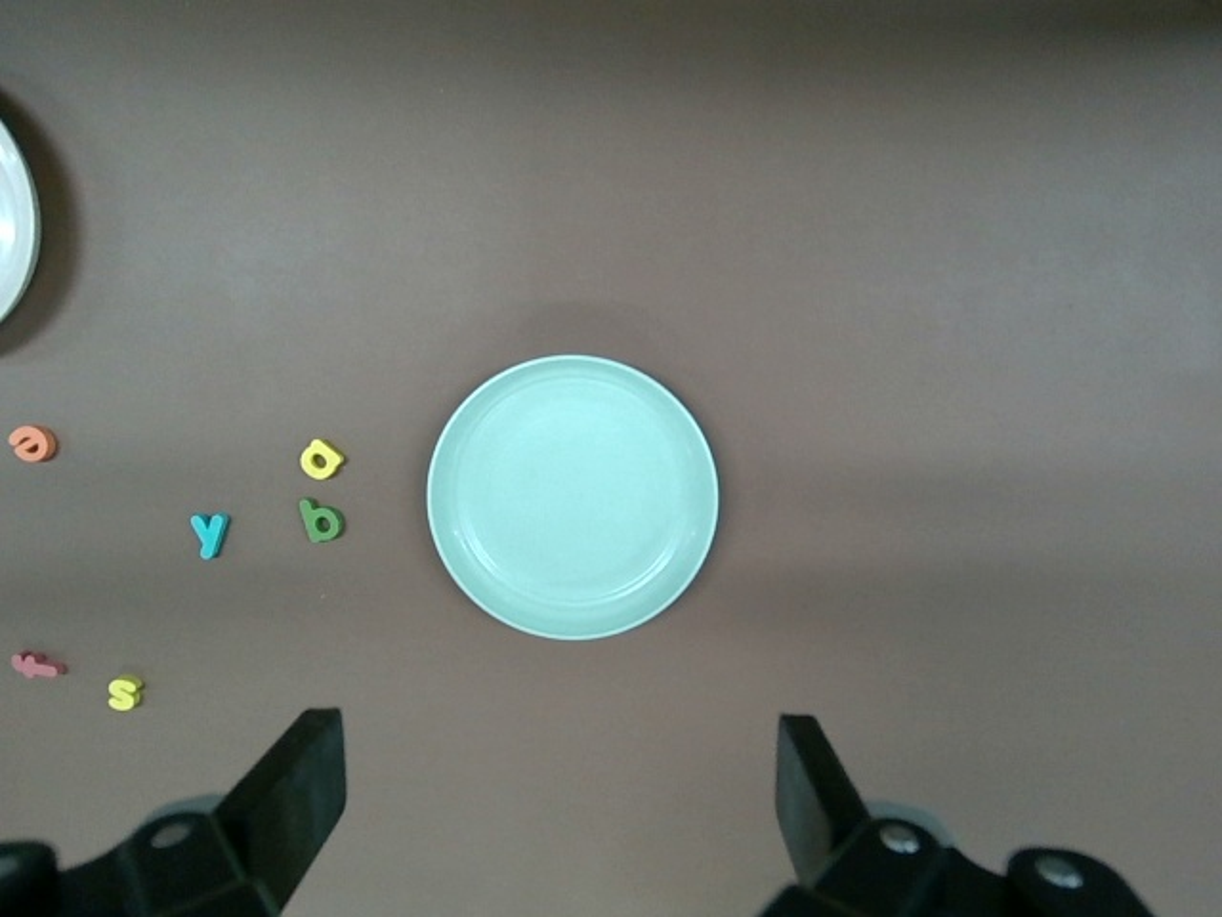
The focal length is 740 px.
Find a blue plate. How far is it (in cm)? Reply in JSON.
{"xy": [569, 472], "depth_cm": 52.2}
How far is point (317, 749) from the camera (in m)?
0.14
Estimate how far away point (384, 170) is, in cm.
49.7
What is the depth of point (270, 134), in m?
0.49
